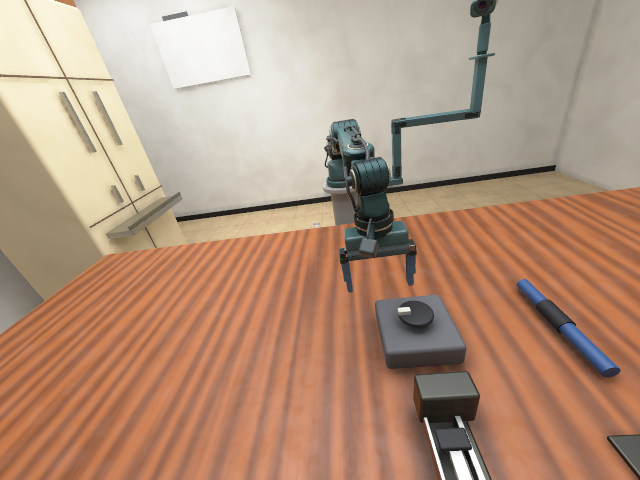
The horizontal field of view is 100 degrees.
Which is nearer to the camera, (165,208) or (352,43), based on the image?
(165,208)

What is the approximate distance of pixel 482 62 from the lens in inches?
34.73

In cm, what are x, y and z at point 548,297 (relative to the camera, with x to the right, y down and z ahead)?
(49.9, 12.6, 58.5)

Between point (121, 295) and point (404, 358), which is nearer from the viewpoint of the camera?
point (404, 358)

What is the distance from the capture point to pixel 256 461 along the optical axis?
1.321ft

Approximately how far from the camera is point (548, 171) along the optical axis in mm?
3211

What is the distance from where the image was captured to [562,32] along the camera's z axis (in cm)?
258.9

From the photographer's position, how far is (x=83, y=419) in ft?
1.66

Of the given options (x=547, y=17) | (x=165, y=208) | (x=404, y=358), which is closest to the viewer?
(x=404, y=358)

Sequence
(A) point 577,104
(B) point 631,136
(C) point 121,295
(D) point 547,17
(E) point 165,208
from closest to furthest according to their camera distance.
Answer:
1. (C) point 121,295
2. (E) point 165,208
3. (B) point 631,136
4. (D) point 547,17
5. (A) point 577,104

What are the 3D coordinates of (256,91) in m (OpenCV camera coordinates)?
(-0.690, -1.614, 2.907)

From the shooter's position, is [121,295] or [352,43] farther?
[352,43]

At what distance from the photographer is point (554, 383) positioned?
43.3cm

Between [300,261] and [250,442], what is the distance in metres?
0.51

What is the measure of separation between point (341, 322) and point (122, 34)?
3.68m

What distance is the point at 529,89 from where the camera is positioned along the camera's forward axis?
9.281 feet

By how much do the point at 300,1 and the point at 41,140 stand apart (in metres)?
2.43

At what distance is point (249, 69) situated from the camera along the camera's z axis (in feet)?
9.14

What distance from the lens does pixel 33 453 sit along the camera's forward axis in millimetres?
464

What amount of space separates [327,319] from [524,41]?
354.4cm

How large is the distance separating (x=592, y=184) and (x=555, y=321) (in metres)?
3.34

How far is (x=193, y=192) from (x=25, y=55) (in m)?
2.18

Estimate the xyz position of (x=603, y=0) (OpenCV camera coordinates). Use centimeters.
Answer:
(257.4, -217.4, 242.9)
